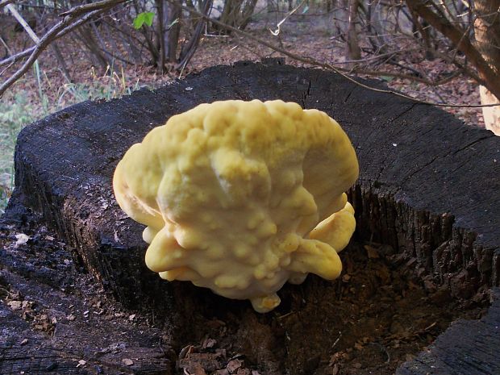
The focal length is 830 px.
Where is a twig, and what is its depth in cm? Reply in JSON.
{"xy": [330, 67], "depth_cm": 99.0}
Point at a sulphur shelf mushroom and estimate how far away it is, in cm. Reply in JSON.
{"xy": [241, 197], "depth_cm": 70.6}
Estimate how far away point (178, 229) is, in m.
0.73
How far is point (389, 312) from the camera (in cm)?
82.3
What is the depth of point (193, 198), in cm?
70.4
